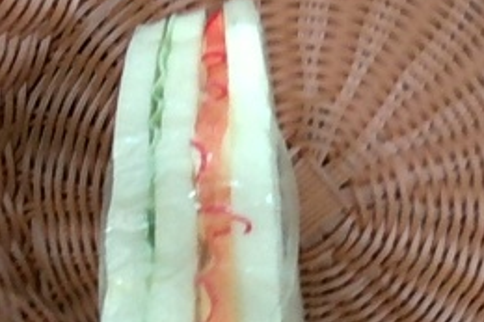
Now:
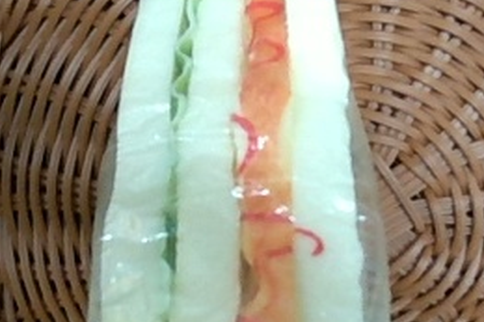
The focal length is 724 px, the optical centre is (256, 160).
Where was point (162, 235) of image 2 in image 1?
[145, 225]
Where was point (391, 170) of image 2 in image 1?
[322, 167]
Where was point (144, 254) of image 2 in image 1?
[133, 238]
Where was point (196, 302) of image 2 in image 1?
[167, 267]
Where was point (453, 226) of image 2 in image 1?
[372, 206]
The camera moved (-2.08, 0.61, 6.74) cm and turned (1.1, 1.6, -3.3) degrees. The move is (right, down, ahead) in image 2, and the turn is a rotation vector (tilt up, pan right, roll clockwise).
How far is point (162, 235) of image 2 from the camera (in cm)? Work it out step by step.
Same point in image 1: (145, 225)
Lens distortion: small
Corrected for the turn = (145, 225) rotated by (-1.1, -1.6, 3.3) degrees = (120, 232)
Disparity in x = 120 - 162 = -42 px
Pixels from centre = 120 - 256 = -136 px
Depth = (focal length · move right - pixels from centre · move ahead) / disparity = (724 · (-2.08) - (-136) · 6.74) / (-42) = (-1505.92 - (-916.64)) / (-42) = -589.28 / (-42) = 14.0 cm
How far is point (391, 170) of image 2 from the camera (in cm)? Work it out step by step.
Same point in image 1: (322, 167)
Lens distortion: small
Corrected for the turn = (322, 167) rotated by (-1.1, -1.6, 3.3) degrees = (301, 184)
Disparity in x = 301 - 391 = -90 px
Pixels from centre = 301 - 256 = 45 px
Depth = (focal length · move right - pixels from centre · move ahead) / disparity = (724 · (-2.08) - 45 · 6.74) / (-90) = (-1505.92 - 303.3) / (-90) = -1809.22 / (-90) = 20.1 cm
